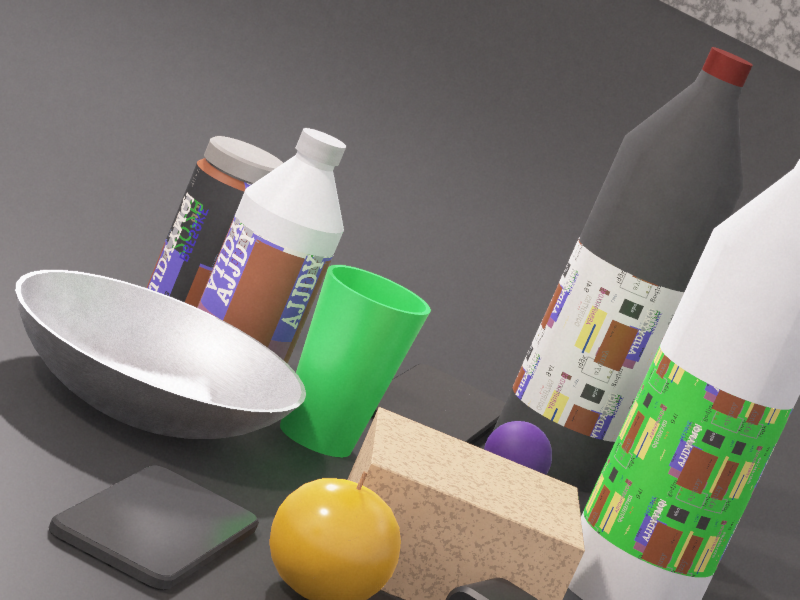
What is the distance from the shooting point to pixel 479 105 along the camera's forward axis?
3.070m

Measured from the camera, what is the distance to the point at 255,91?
257.7 cm

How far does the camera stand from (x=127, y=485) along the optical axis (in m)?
1.351

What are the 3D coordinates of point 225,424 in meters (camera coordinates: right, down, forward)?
(-0.101, 0.072, 1.441)

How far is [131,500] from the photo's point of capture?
1.332m

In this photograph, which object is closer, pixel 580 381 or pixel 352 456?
pixel 352 456

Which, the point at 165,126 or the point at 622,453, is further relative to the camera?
the point at 165,126

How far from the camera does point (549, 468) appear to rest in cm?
164.5

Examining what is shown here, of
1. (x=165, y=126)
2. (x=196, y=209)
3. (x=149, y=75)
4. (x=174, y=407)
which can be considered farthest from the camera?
(x=149, y=75)

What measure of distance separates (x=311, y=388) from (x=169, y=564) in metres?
0.300

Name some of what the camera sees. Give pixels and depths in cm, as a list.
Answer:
- box [468, 513]: 136.7 cm
- cup [351, 357]: 153.9 cm

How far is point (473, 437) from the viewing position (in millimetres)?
1702

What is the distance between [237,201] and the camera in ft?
5.498

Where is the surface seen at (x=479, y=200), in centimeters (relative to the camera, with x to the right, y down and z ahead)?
(8.0, -10.1, 251.6)

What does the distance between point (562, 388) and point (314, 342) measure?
0.218m

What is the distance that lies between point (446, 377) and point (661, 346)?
0.341 meters

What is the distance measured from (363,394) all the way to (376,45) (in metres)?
1.679

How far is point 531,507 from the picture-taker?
1.402 metres
